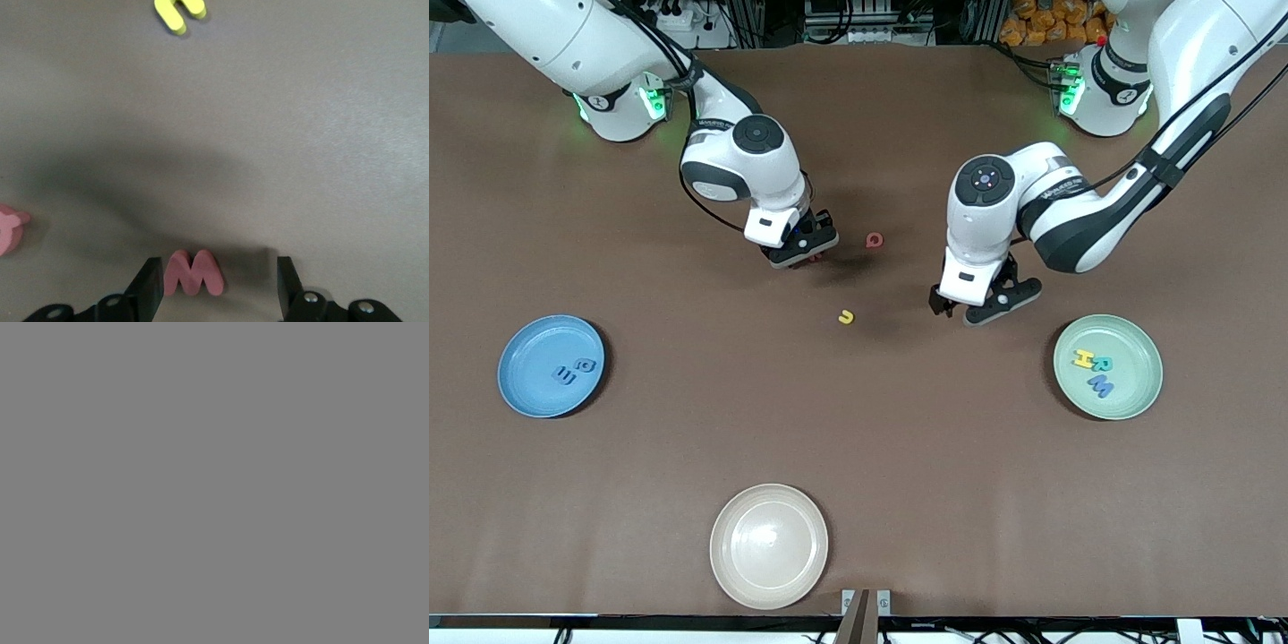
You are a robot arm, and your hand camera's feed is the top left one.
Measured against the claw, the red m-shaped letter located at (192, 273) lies left.
